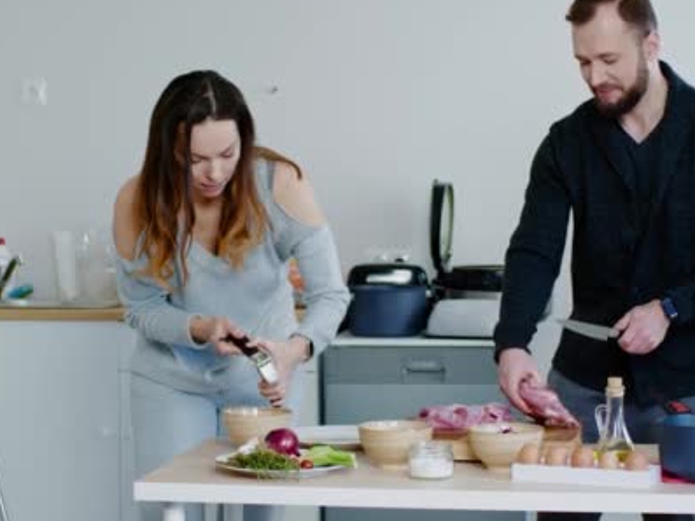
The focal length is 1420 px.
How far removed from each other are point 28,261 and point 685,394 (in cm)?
246

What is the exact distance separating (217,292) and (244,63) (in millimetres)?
1653

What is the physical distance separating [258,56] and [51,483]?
139cm

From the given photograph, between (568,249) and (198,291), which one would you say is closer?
(198,291)

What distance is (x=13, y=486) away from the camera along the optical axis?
3.98m

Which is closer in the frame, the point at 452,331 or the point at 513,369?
the point at 513,369

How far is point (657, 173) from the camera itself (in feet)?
8.31

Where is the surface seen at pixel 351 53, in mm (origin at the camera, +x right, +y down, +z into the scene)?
(10, -620, 4246)

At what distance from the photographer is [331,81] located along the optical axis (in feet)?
14.0

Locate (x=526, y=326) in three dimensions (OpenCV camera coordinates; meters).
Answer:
(0.33, 0.12, 2.62)

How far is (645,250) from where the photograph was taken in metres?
2.55

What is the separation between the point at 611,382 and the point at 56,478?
2.21 metres

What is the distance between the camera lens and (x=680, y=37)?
4.09 m

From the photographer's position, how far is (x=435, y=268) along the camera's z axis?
4169mm

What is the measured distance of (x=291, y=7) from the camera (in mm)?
4267

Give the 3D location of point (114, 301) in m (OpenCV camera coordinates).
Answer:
(-0.68, 0.12, 4.16)

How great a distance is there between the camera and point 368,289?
3838 millimetres

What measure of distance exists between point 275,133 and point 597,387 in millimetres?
1912

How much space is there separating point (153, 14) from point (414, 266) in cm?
115

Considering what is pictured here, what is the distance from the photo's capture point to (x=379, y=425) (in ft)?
7.49
